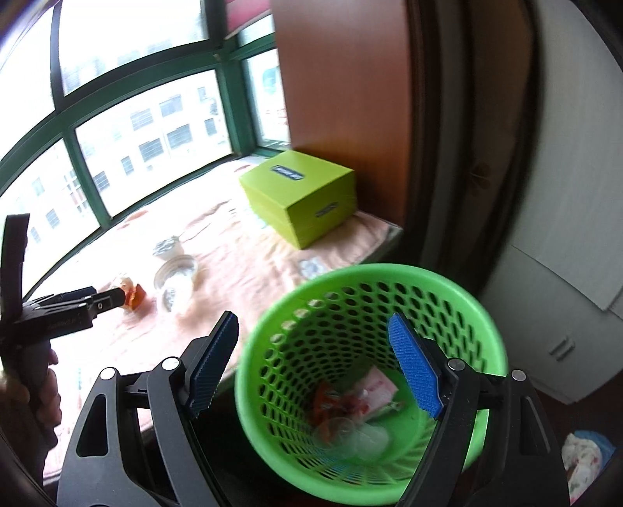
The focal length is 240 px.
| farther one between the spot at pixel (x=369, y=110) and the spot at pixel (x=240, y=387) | The spot at pixel (x=369, y=110). |
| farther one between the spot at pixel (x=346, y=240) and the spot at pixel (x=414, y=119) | The spot at pixel (x=346, y=240). |
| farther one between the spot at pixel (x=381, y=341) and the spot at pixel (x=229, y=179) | The spot at pixel (x=229, y=179). |
